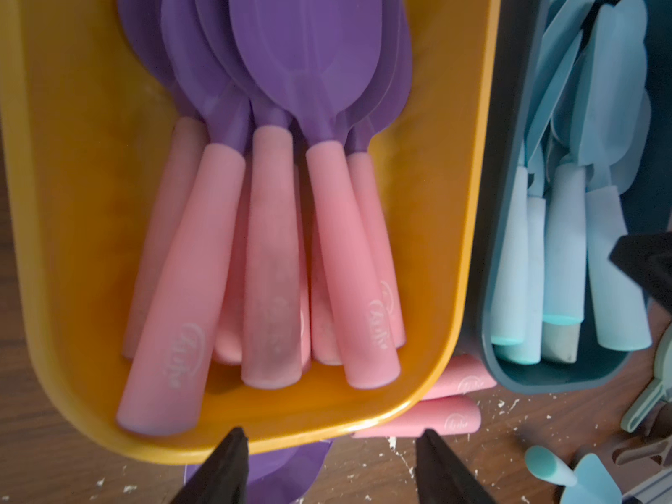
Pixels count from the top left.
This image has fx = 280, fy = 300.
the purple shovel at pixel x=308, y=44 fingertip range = 14.0 centimetres
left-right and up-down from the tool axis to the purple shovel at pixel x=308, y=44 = 0.9 centimetres to the left and 11.1 centimetres up
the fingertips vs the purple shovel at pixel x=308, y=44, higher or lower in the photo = lower
